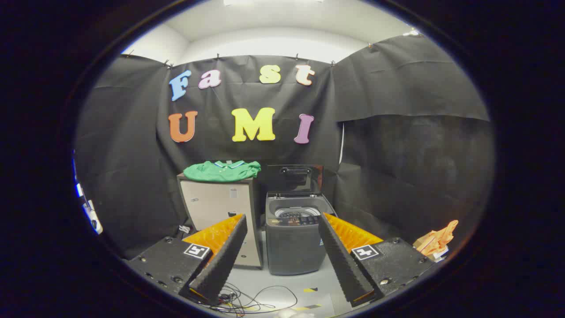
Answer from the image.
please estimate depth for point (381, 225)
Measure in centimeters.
75.3

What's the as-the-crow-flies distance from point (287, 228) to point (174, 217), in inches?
48.9

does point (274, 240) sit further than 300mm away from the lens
Yep

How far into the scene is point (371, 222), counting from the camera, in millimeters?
847

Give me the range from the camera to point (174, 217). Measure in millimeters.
981

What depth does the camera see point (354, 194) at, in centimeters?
106.6

